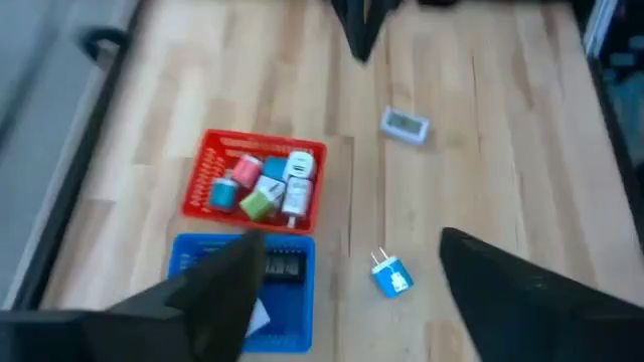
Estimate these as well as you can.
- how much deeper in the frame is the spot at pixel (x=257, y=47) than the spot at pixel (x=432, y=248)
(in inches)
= 4.3
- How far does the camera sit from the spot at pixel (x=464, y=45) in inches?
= 19.6
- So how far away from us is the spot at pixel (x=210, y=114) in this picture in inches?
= 18.1
